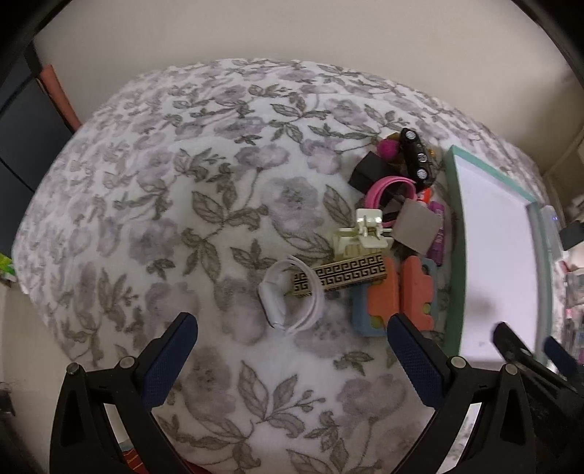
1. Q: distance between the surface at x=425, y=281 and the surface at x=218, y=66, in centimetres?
60.2
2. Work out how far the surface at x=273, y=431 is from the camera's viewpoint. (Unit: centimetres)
15.2
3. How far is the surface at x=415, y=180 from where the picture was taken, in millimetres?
201
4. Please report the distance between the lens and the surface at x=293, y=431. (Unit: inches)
6.0
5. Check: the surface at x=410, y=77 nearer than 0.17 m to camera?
No.
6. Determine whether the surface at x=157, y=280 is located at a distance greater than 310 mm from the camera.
No.
